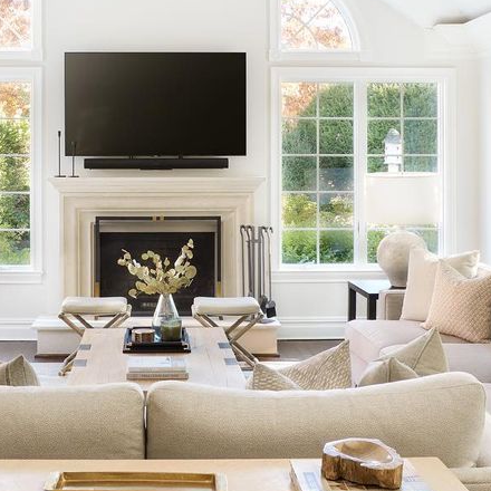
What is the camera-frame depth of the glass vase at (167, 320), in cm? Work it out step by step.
Edges: (167, 293), (167, 342)
Real size parallel to the image plane ≈ 26.6 cm
Size in the image = 342 - 293 = 49 px
Focal length ≈ 880 px
Depth = focal length · real size / size in the image = 880 · 26.6 / 49 = 477.7 cm
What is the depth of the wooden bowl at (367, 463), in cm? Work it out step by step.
Edges: (320, 459), (403, 466)
Real size parallel to the image plane ≈ 18.3 cm
Size in the image = √((403 - 320)² + (466 - 459)²) = 83 px
Depth = focal length · real size / size in the image = 880 · 18.3 / 83 = 194.0 cm
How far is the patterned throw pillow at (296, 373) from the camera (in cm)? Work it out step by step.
Edges: (251, 372), (350, 363)
Real size parallel to the image plane ≈ 29.9 cm
Size in the image = √((350 - 251)² + (372 - 363)²) = 99 px
Depth = focal length · real size / size in the image = 880 · 29.9 / 99 = 265.8 cm
